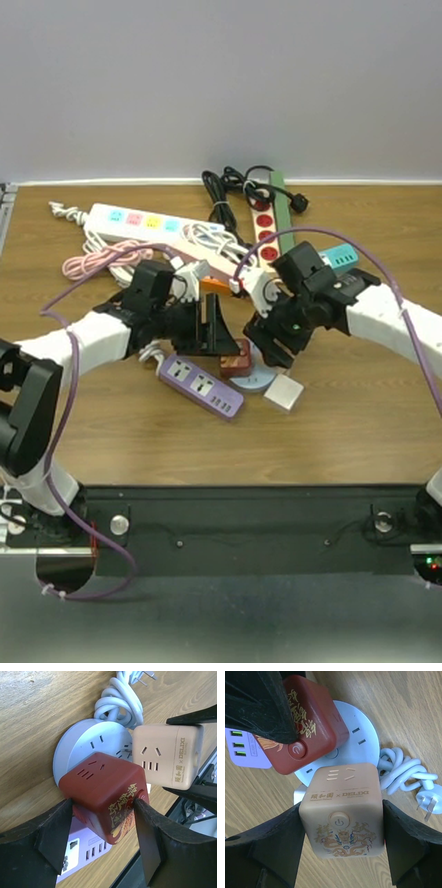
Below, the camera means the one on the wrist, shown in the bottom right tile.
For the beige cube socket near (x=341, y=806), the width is 2.1 in.
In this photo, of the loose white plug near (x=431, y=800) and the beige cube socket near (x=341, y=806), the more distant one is the loose white plug.
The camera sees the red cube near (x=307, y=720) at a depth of 4.8 in.
